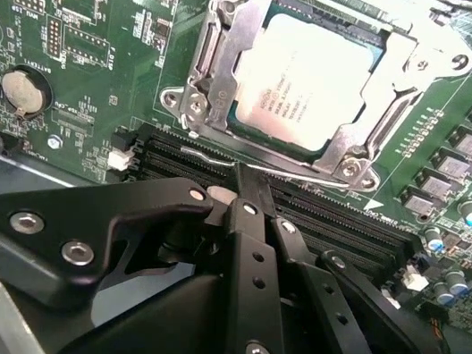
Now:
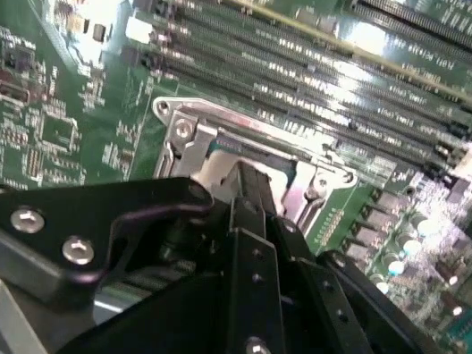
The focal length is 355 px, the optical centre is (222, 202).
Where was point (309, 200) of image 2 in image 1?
[398, 93]
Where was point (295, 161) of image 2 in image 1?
[387, 32]
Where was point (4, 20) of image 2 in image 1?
out of view
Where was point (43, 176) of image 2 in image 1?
[66, 56]
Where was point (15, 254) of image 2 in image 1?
on the gripper
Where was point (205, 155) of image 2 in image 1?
[261, 25]
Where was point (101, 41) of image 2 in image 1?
out of view
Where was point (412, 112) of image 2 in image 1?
out of view
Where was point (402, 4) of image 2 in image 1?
out of view
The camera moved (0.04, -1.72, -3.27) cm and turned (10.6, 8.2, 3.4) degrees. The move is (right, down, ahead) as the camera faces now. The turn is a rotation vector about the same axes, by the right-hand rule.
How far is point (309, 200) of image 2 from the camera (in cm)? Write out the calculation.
Same point in image 1: (398, 93)
Lens distortion: small
With the camera's turn undone = (398, 93) rotated by (-10.6, -8.2, -3.4) degrees = (329, 158)
Shift in y = 158 − 200 = -42 px
Pixels from centre = 158 − 202 = -44 px
Depth = (focal length × move down − pixels from centre × move ahead) / shift = (355 × (-1.72) − (-44) × (-3.27)) / (-42) = (-610.6 − 143.88) / (-42) = -754.48 / (-42) = 18.0 cm
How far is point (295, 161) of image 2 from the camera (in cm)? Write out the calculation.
Same point in image 1: (387, 32)
Lens distortion: small
With the camera's turn undone = (387, 32) rotated by (-10.6, -8.2, -3.4) degrees = (313, 106)
Shift in y = 106 − 161 = -55 px
Pixels from centre = 106 − 202 = -96 px
Depth = (focal length × move down − pixels from centre × move ahead) / shift = (355 × (-1.72) − (-96) × (-3.27)) / (-55) = (-610.6 − 313.92) / (-55) = -924.52 / (-55) = 16.8 cm
